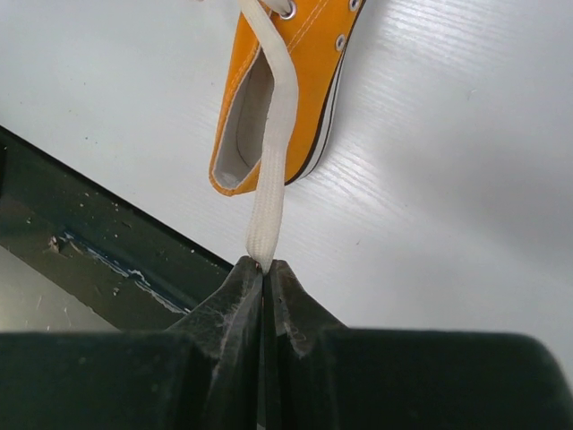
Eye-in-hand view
<question>If you stretched a string from the spot at (x=483, y=165) straight to the shoe at (x=287, y=107), how long would it be in m? Digits only.</question>
<answer>0.131</answer>
<question>Camera distance of the spot at (x=56, y=81) in m? Digits only.</question>
<answer>0.338</answer>
<question>Find the depth of the shoe at (x=287, y=107). Answer in m. Digits only.</question>
<answer>0.175</answer>
<question>What's the depth of the spot at (x=483, y=165) in this frame in m? Digits only.</question>
<answer>0.232</answer>
<question>Can you tell me whether the spot at (x=481, y=175) or the spot at (x=512, y=354) is closer to the camera?</question>
<answer>spot at (x=512, y=354)</answer>
<question>Depth estimate for the spot at (x=343, y=78), please. Answer in m. Digits only.</question>
<answer>0.247</answer>
